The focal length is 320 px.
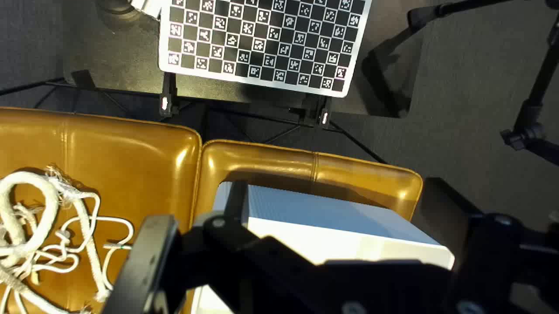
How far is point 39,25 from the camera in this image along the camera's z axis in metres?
1.121

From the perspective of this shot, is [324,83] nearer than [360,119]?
Yes

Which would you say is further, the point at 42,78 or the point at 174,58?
the point at 42,78

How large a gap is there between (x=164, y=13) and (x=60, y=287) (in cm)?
51.4

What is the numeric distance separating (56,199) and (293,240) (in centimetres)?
41.6

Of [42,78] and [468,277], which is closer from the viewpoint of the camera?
[468,277]

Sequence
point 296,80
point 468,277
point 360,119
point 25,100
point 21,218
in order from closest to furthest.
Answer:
point 468,277, point 296,80, point 21,218, point 25,100, point 360,119

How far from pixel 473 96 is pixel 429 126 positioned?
25.1 cm

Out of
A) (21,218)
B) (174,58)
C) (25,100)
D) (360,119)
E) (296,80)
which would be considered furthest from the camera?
(360,119)

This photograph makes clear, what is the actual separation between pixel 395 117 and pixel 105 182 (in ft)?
1.758

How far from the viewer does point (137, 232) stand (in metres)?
0.578

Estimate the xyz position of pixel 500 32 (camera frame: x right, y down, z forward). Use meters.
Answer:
(0.997, -0.561, 1.443)

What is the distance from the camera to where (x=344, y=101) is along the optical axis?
57.8 centimetres

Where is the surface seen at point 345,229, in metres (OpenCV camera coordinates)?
(0.097, 0.106, 0.468)

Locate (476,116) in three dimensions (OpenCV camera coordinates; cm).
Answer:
(93.6, -19.4, 152.2)

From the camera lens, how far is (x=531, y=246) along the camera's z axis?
0.361 ft

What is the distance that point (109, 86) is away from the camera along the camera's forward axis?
50.6cm

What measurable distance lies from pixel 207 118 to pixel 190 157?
2.435 feet

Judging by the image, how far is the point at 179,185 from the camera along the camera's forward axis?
563mm

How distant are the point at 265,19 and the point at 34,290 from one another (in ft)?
2.019

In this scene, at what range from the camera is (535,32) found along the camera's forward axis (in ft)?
4.845

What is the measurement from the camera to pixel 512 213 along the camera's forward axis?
1.682 m

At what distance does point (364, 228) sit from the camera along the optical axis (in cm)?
49.4
